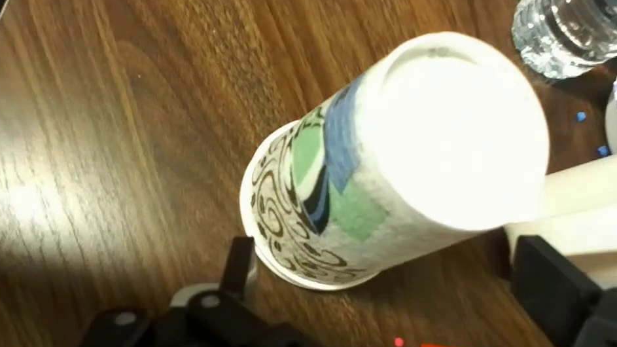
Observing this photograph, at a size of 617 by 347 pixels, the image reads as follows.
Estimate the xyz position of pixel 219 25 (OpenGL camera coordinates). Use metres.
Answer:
(-0.047, 0.078, -0.257)

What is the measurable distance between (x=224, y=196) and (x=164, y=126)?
45 millimetres

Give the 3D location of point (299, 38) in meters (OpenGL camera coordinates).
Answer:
(-0.005, 0.075, -0.271)

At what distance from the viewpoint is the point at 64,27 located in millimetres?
232

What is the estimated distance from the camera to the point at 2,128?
21.3 cm

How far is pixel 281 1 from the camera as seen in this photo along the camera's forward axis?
27.2cm

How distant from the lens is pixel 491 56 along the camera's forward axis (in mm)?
146

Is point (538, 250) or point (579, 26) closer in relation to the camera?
point (538, 250)

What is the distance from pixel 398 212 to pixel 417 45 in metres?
0.048

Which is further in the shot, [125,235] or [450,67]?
[125,235]

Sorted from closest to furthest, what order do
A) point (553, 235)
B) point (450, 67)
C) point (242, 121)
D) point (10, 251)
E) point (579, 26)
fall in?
point (450, 67) < point (10, 251) < point (553, 235) < point (242, 121) < point (579, 26)

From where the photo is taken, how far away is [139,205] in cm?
22.5

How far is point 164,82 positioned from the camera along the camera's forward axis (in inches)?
9.50

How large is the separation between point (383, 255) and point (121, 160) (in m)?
0.134

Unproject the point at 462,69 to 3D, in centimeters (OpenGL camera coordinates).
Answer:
(4.5, 3.1, -14.4)

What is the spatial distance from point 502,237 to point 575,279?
161 millimetres

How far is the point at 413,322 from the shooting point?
25.4 cm

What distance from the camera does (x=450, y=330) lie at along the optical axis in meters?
0.260

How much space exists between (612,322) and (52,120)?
0.225 meters

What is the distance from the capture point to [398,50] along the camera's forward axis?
0.137m

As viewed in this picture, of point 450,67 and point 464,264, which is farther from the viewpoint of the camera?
point 464,264

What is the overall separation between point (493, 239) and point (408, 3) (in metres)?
0.151

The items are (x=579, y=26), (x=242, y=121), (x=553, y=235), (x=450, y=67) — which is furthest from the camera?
(x=579, y=26)
